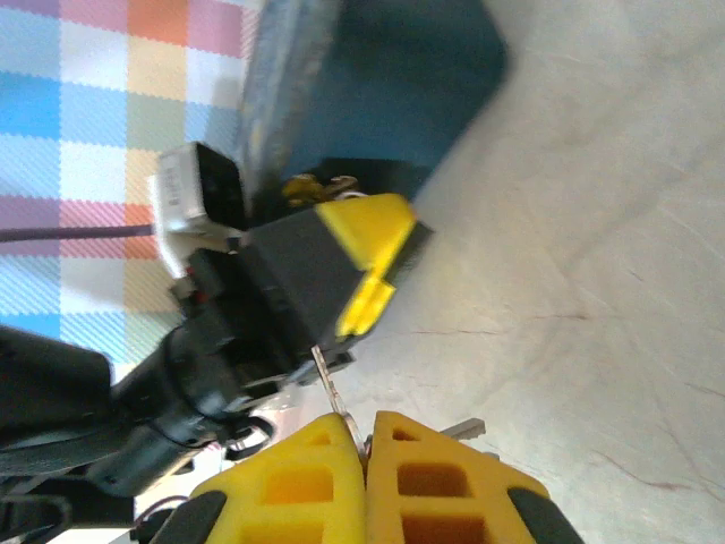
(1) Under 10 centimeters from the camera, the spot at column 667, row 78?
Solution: No.
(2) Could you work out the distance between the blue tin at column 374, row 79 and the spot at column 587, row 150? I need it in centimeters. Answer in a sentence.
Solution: The distance from the blue tin at column 374, row 79 to the spot at column 587, row 150 is 8.1 centimeters.
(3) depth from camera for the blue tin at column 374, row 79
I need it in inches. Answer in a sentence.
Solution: The distance between the lens and the blue tin at column 374, row 79 is 6.7 inches.
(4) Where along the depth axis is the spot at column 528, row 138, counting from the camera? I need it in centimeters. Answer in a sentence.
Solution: The estimated depth of the spot at column 528, row 138 from the camera is 17.4 centimeters.
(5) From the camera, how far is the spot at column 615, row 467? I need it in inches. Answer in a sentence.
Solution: The range from the camera to the spot at column 615, row 467 is 5.5 inches.
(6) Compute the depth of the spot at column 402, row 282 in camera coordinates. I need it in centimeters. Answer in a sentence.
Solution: From the viewpoint of this photo, the spot at column 402, row 282 is 25.7 centimeters away.
